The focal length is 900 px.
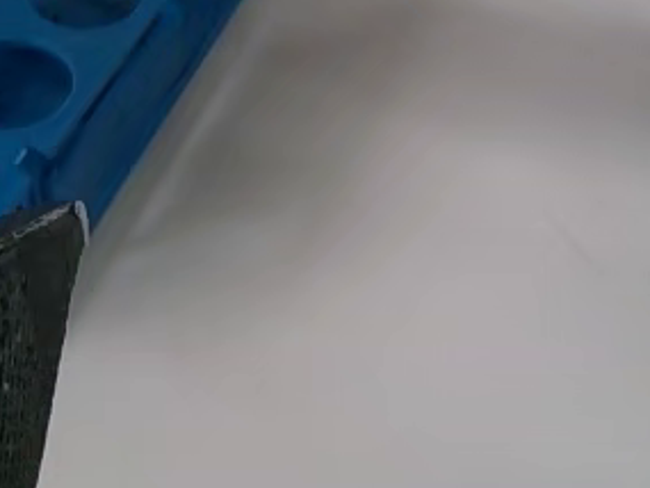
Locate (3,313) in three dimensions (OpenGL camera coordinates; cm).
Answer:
(-2.8, -0.6, -7.8)

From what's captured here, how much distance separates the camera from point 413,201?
0.843ft

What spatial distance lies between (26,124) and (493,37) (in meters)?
0.160

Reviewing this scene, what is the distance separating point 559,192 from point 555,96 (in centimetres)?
3.9

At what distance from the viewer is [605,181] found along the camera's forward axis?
270mm

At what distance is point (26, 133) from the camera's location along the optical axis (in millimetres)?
199

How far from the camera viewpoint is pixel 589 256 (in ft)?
0.832

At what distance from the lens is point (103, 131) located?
22.2 cm

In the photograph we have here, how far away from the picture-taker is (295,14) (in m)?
0.295

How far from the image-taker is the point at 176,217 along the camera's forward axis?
0.802 ft

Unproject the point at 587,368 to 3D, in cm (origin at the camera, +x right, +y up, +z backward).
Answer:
(6.7, -3.1, -23.4)

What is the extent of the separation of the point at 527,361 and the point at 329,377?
0.051 metres

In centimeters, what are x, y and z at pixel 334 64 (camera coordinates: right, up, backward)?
(0.3, 5.7, -28.4)

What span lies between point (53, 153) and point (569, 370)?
137mm

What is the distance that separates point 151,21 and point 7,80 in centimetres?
4.0

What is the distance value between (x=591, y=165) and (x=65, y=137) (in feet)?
0.514

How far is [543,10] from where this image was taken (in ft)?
1.021

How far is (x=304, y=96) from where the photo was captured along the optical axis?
0.903 feet
